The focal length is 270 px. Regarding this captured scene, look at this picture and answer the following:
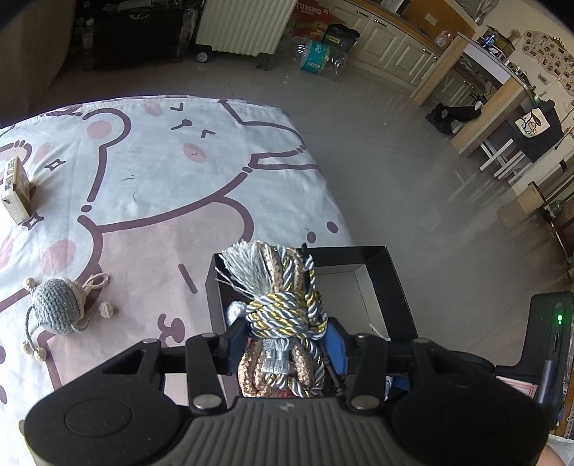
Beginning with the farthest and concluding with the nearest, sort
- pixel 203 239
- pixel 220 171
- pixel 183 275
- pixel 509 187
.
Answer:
1. pixel 509 187
2. pixel 220 171
3. pixel 203 239
4. pixel 183 275

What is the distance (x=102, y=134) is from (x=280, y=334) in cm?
40.3

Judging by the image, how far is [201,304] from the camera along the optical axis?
26.0 cm

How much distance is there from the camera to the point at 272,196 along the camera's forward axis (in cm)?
36.0

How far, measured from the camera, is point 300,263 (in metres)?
0.14

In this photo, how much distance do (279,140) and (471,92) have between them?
2.73 m

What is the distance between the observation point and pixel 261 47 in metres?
0.84

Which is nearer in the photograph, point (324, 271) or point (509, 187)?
point (324, 271)

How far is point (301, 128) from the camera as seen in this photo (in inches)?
30.84

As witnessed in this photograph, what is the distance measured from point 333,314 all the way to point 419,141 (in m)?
1.27

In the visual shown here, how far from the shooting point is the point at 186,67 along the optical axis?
2.520 ft

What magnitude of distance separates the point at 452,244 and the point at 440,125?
115.0 centimetres

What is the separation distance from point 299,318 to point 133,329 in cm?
18.2

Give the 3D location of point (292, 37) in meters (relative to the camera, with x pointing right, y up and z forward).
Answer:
(0.031, 1.168, 1.021)

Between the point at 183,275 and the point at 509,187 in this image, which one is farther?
the point at 509,187

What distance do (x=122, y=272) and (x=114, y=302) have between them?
3.2 centimetres

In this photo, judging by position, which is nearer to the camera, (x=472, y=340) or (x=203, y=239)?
(x=203, y=239)

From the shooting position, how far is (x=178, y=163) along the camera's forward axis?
33.1 cm

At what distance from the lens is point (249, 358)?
0.13 m

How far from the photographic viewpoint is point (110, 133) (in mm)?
311

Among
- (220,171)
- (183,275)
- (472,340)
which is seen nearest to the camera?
(183,275)

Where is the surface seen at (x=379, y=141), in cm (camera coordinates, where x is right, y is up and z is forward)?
(37.7, 48.8, 95.5)

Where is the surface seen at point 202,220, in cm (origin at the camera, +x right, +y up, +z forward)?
(-9.8, 5.0, 30.4)
